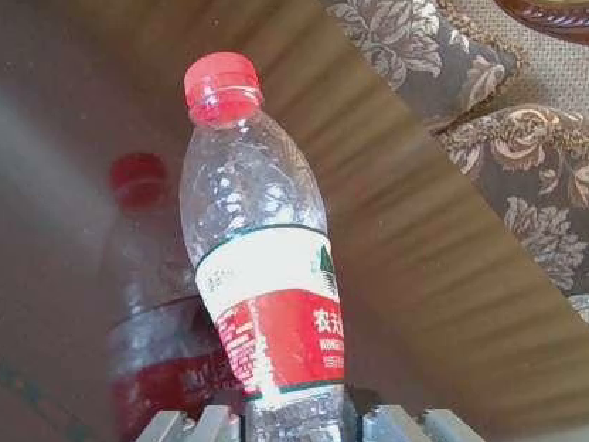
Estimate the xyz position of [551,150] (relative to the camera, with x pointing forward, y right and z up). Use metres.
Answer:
(1.354, 0.601, 0.162)

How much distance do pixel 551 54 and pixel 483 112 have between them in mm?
247

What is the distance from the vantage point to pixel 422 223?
0.394 metres

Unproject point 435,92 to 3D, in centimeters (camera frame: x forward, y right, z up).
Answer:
(137.2, 33.2, 30.1)

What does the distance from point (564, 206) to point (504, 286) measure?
1079 mm

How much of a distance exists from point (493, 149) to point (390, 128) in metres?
1.015

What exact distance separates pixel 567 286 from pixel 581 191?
24.8 cm

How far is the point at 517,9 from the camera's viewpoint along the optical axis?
1488 mm

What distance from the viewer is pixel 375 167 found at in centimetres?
39.2

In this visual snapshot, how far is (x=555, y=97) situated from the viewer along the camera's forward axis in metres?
1.485

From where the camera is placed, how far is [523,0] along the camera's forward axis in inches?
58.64

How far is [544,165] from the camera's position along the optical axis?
4.466ft

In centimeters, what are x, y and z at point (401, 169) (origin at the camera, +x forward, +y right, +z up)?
(41.9, 7.8, 3.7)

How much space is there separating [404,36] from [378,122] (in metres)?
0.974

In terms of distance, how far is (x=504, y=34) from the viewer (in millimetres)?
1433

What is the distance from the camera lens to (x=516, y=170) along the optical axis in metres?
1.366

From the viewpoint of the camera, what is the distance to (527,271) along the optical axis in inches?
18.97
